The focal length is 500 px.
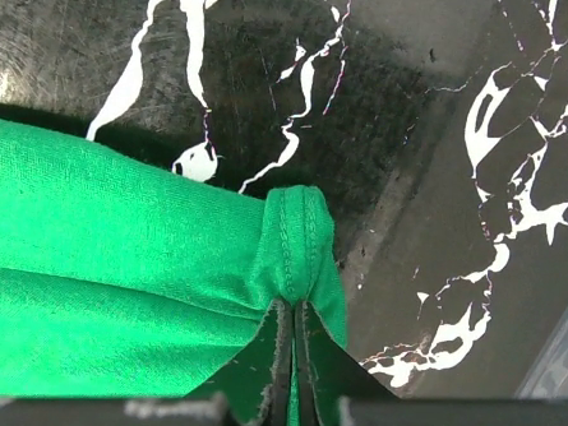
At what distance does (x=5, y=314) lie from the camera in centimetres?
14.2

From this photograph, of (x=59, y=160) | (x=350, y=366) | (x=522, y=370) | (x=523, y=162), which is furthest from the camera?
(x=522, y=370)

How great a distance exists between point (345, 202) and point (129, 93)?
0.069 metres

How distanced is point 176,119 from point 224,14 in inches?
1.20

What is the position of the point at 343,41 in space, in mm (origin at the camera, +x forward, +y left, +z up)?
(140, -17, 47)

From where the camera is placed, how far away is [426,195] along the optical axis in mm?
155

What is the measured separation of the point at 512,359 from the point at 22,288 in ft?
0.538

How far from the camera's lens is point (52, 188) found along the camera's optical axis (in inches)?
5.27

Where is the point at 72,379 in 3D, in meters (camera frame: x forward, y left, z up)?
(0.153, 0.066, -0.052)

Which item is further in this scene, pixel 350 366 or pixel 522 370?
pixel 522 370

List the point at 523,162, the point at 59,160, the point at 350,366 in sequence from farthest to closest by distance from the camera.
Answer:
the point at 523,162 > the point at 59,160 > the point at 350,366

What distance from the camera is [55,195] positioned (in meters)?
0.135

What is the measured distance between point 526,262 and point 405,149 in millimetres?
59

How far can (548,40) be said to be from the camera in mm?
144

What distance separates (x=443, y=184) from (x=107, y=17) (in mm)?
106

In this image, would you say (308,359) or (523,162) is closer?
(308,359)

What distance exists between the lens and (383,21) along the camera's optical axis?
0.139m

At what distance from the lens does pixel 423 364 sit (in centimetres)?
17.3

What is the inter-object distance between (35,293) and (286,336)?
7.8cm

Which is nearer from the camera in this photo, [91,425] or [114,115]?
[91,425]

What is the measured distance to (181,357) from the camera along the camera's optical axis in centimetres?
15.4

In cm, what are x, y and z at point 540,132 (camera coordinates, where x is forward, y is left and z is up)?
(15.2, -7.9, 2.5)

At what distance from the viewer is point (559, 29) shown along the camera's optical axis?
0.472 ft
